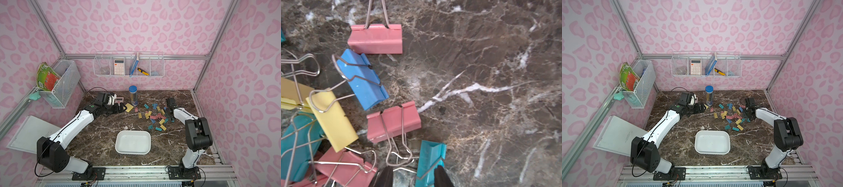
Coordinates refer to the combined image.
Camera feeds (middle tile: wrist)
How long is a straight line from the fingertips to the teal clip at 429,170 (centimeters)?
3.4 centimeters
